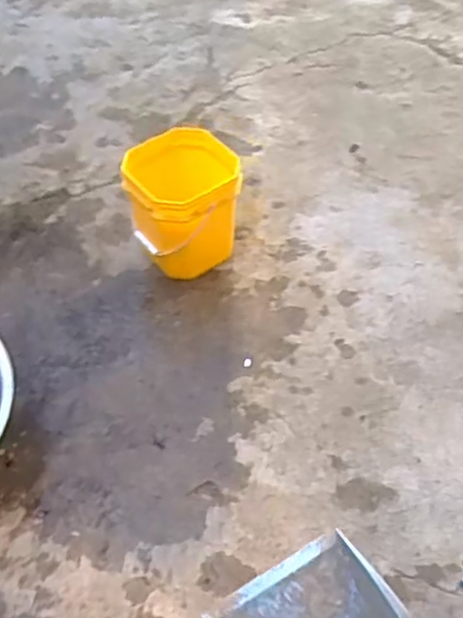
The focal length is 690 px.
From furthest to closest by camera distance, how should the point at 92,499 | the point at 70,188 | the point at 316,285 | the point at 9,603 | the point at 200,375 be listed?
the point at 70,188, the point at 316,285, the point at 200,375, the point at 92,499, the point at 9,603

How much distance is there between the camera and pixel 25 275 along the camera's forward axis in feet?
5.80

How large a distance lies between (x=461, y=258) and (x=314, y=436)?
2.105 ft

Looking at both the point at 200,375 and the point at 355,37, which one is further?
the point at 355,37

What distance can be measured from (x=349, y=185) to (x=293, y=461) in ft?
2.85

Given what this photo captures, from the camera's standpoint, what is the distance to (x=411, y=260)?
1.74 meters

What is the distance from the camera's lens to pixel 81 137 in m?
2.09

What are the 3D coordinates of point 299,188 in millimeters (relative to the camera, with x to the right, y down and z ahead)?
(190, -333, 1941)

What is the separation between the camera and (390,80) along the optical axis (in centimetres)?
223.9

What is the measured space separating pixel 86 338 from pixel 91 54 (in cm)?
118.1

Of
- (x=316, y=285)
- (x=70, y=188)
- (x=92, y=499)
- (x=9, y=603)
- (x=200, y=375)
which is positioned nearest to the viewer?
(x=9, y=603)

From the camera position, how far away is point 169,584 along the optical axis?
4.097 feet

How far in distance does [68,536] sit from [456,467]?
788mm

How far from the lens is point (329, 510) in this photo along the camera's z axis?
1.33m

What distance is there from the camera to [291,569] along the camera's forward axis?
3.682 feet

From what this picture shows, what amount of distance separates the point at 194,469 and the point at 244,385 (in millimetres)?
225

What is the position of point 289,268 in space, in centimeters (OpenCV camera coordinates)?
(14.7, -10.2, 175.2)

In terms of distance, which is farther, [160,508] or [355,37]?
[355,37]

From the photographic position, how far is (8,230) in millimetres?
1854

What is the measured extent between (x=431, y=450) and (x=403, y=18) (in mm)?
1662

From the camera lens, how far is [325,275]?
1723mm

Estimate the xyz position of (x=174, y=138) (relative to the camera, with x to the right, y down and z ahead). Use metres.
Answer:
(-0.139, -0.409, 1.687)

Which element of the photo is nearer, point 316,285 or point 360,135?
point 316,285
